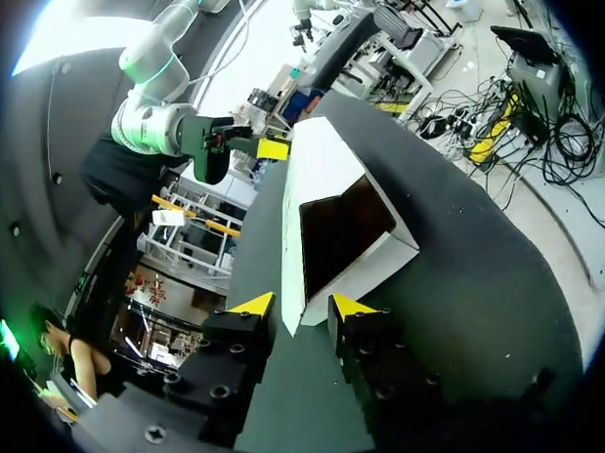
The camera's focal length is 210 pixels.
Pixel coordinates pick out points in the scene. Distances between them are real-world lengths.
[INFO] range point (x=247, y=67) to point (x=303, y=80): 3.21 m
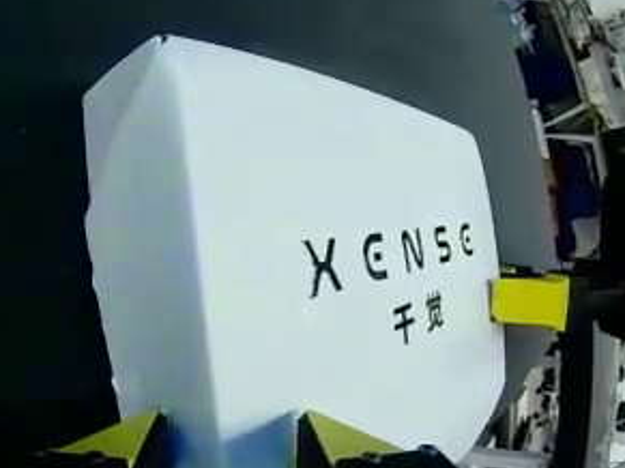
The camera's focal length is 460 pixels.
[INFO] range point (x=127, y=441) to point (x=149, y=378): 0.02 m
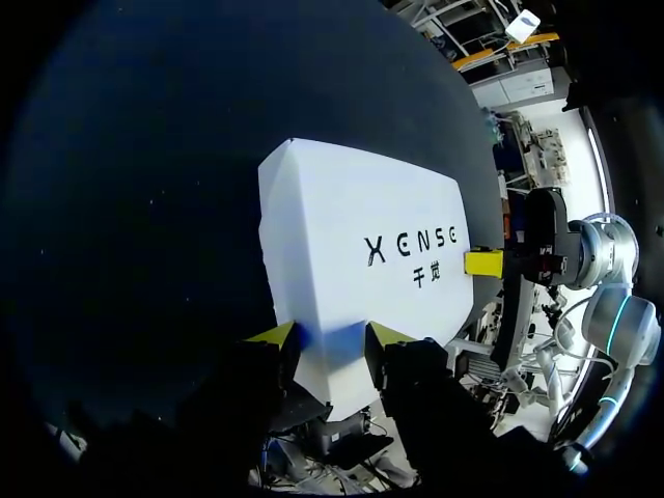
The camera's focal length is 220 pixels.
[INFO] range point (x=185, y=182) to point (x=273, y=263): 0.07 m
